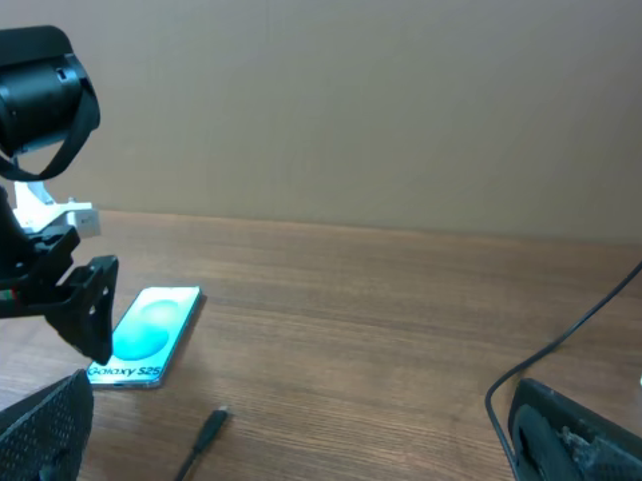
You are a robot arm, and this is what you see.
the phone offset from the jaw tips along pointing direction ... 0.280 meters
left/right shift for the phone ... left by 0.145 meters
